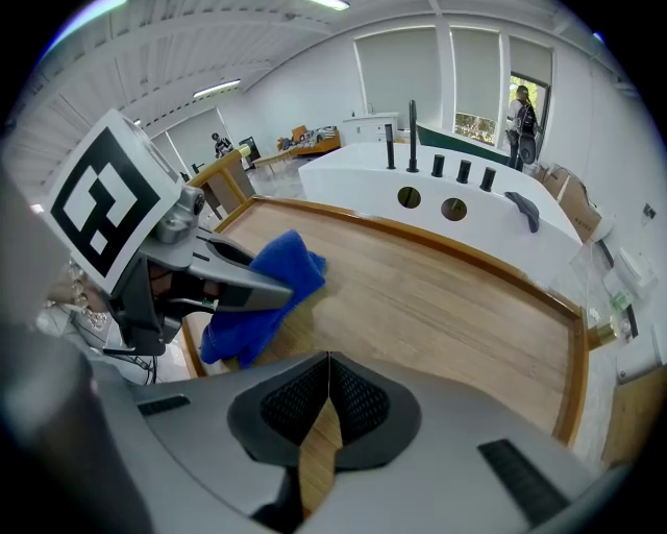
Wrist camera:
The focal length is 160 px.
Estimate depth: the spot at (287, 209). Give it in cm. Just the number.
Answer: 30.0
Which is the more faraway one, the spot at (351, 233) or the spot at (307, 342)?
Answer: spot at (351, 233)
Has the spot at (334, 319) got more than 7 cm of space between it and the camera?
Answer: Yes.
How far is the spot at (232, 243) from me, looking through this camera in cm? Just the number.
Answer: 14.7
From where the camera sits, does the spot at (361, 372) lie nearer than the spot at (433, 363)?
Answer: Yes.
